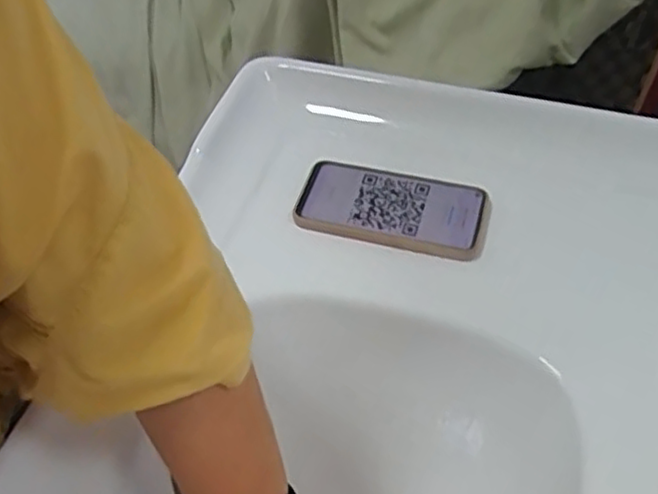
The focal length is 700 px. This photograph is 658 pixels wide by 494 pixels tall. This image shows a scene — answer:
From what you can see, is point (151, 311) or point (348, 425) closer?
point (151, 311)

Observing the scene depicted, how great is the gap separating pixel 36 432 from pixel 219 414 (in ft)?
0.553

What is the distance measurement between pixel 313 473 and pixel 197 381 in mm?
220

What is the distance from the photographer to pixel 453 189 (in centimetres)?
60.0

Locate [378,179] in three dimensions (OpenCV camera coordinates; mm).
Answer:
(43, -59, 610)

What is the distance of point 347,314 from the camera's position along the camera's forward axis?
54.4 cm

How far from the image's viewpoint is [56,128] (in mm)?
275

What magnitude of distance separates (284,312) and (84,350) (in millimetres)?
231

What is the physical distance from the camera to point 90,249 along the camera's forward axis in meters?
0.309

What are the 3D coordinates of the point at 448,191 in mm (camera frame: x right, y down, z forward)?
(102, -47, 600)

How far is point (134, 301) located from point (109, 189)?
2.26 inches

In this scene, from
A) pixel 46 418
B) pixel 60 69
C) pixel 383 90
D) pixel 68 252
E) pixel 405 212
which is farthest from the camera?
pixel 383 90

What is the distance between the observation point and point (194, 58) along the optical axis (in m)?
1.224

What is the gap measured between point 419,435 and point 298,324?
0.405ft

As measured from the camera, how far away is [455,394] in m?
0.509

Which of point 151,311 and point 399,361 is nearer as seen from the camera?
point 151,311

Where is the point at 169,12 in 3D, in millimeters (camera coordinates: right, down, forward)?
(-288, -423, 1267)

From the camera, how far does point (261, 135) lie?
0.681 m

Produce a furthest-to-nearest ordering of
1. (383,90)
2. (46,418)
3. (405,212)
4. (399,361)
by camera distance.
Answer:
(383,90) > (405,212) > (399,361) > (46,418)

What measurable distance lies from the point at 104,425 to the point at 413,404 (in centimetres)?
21.9

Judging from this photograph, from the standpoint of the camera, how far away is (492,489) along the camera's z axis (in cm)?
49.1

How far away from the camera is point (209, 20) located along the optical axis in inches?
47.66

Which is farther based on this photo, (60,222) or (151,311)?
(151,311)
